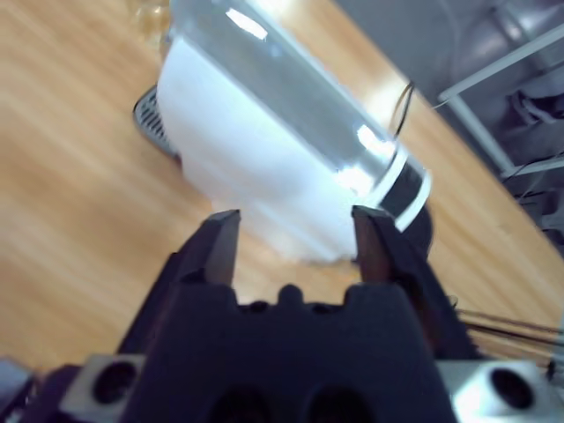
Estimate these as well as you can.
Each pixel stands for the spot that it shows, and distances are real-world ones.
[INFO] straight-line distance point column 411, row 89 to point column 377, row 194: 17.0 inches.
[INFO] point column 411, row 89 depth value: 19.4 inches.
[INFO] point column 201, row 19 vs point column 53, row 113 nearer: Point column 201, row 19.
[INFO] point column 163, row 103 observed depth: 7.0 inches.
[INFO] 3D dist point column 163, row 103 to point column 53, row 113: 8.7 inches.
